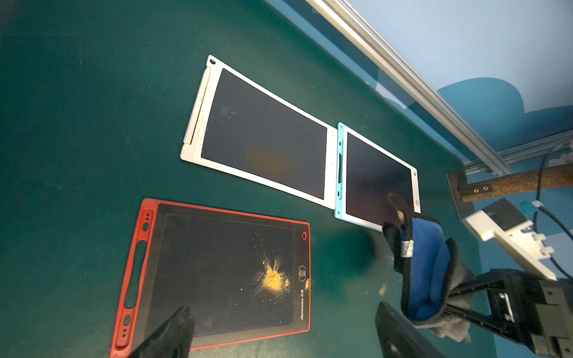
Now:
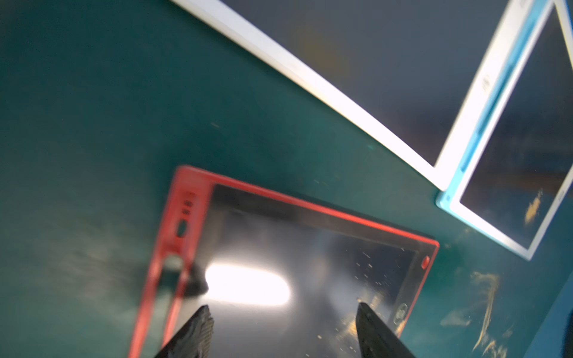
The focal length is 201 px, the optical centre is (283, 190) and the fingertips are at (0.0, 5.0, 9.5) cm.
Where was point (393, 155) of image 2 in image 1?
[301, 198]
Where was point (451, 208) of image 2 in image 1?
[343, 217]
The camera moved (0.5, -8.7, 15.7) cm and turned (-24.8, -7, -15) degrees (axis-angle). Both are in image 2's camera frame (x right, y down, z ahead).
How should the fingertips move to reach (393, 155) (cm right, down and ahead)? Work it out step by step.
Same point in image 1: (301, 198)
Lens distortion: small
With the camera's turn undone = (301, 198) rotated by (24.8, 7, 15) degrees = (338, 115)
Parallax in x = 338 - 393 = -55 px
Pixels from centre = 338 - 283 = 55 px
Depth = (focal length × move right - pixels from centre × move ahead) / parallax = (201 × 0.5 - 55 × 15.7) / (-55) = (100.5 - 863.5) / (-55) = -763 / (-55) = 13.9 cm
Right of the camera ≈ 7.6 cm
Down from the camera ≈ -2.2 cm
Offset = (right, down, depth) - fingertips = (7.6, -2.2, 13.9) - (0.0, 5.0, 9.5) = (7.6, -7.2, 4.4) cm
Between the fingers? no
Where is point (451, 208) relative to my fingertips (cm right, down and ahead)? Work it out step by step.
Same point in image 1: (343, 217)
Lens distortion: small
With the camera's turn undone = (343, 217) rotated by (24.8, 7, 15) degrees = (375, 148)
Parallax in x = 375 - 451 = -76 px
Pixels from centre = 375 - 283 = 92 px
Depth = (focal length × move right - pixels from centre × move ahead) / parallax = (201 × 0.5 - 92 × 15.7) / (-76) = (100.5 - 1444.4) / (-76) = -1343.9 / (-76) = 17.7 cm
Right of the camera = (x - centre x) × depth / focal length = (451 - 283) × 17.7 / 201 = 14.8 cm
Down from the camera = (y - centre y) × depth / focal length = (208 - 190) × 17.7 / 201 = 1.6 cm
Offset = (right, down, depth) - fingertips = (14.8, 1.6, 17.7) - (0.0, 5.0, 9.5) = (14.8, -3.4, 8.2) cm
Between the fingers? no
